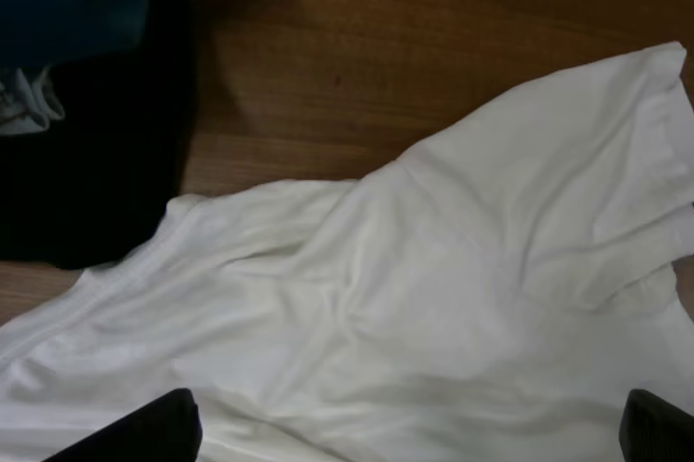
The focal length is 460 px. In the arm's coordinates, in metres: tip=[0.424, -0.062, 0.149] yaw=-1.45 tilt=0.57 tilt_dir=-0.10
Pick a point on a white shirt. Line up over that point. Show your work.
White shirt: at (411, 321)
Where the gripper would land: (372, 339)
Error right in the picture ≈ 0.021 m
Error up in the picture ≈ 0.010 m
Picture right, in the arm's axes = (cos(yaw), sin(yaw)) = (cos(-1.45), sin(-1.45)) = (0.121, -0.993)
Picture up, in the arm's axes = (-sin(yaw), cos(yaw)) = (0.993, 0.121)
Move = error right × picture right + error up × picture up = 0.021 × (0.121, -0.993) + 0.010 × (0.993, 0.121) = (0.012, -0.020) m
Goal = tip + move = (0.424, -0.062) + (0.012, -0.020) = (0.436, -0.082) m
Length of the move = √(0.012² + (-0.020)²) = 0.023 m
Lined up before moving (within 0.02 m)? 0.023 ≥ 0.02, so no
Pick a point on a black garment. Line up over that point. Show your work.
Black garment: at (73, 183)
Where the gripper would land: (372, 339)
Error right in the picture ≈ -0.140 m
Error up in the picture ≈ 0.074 m
Picture right, in the arm's axes = (cos(yaw), sin(yaw)) = (cos(-1.45), sin(-1.45)) = (0.121, -0.993)
Picture up, in the arm's axes = (-sin(yaw), cos(yaw)) = (0.993, 0.121)
Move = error right × picture right + error up × picture up = -0.140 × (0.121, -0.993) + 0.074 × (0.993, 0.121) = (0.057, 0.148) m
Goal = tip + move = (0.424, -0.062) + (0.057, 0.148) = (0.481, 0.086) m
Length of the move = √(0.057² + 0.148²) = 0.159 m
Lined up before moving (within 0.02 m)? 0.159 ≥ 0.02, so no
